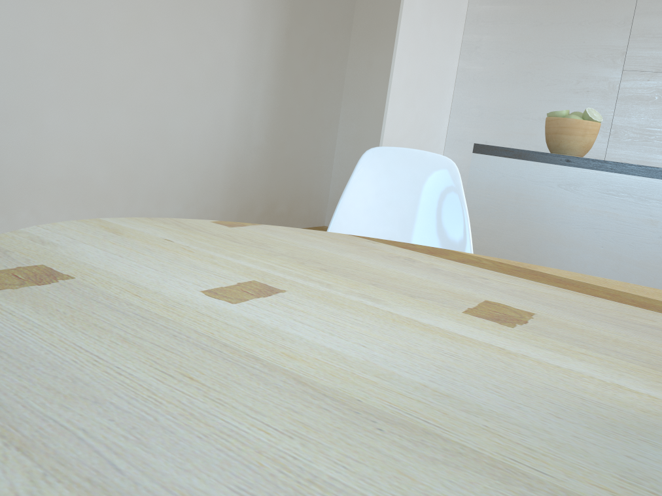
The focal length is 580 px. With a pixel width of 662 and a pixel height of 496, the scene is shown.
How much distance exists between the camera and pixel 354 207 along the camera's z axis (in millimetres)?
1537

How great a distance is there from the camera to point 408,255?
99 centimetres

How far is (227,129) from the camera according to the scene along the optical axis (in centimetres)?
428

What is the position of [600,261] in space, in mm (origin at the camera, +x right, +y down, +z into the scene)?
(982, 47, 2119)

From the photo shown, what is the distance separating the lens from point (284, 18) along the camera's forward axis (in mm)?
4505

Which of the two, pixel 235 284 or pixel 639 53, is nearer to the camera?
pixel 235 284

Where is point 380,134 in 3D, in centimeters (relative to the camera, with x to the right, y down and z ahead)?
(45, -104, 525)

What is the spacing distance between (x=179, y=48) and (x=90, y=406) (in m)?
3.75

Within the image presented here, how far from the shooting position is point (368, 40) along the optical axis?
5.23 meters

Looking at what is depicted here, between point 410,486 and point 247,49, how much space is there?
429cm

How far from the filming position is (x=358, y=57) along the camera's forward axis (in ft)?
17.4

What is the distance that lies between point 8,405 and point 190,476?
130 millimetres

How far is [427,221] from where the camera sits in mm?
1545

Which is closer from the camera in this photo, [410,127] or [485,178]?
[485,178]

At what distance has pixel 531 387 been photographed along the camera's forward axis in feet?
1.63

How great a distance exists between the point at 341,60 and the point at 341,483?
5302 millimetres

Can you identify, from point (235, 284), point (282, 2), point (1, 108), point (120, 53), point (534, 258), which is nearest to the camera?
point (235, 284)

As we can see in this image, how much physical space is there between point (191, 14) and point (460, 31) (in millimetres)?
1883

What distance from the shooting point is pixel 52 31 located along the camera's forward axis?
303cm

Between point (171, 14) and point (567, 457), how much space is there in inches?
150

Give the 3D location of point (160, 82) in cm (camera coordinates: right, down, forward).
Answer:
(-110, -107, 368)

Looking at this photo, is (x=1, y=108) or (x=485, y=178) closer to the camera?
(x=485, y=178)

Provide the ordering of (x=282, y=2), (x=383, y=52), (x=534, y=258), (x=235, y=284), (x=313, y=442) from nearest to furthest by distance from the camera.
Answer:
(x=313, y=442)
(x=235, y=284)
(x=534, y=258)
(x=282, y=2)
(x=383, y=52)
